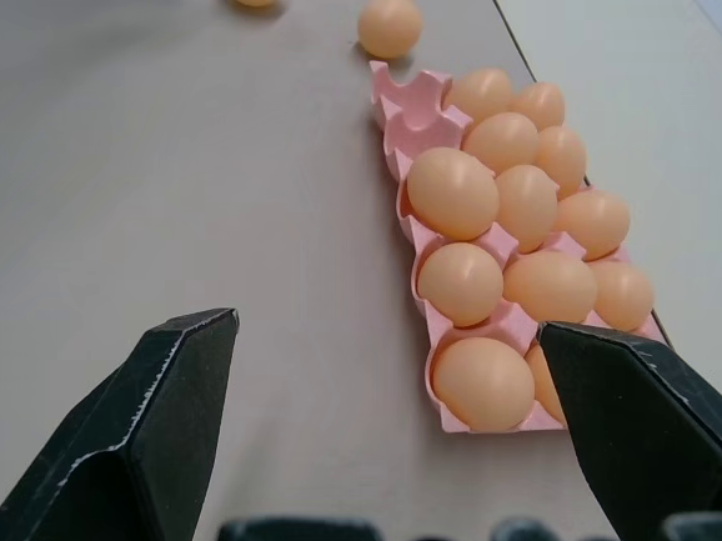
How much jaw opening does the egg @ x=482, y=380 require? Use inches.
1.6 in or so.
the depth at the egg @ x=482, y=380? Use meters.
About 0.199 m from the camera.
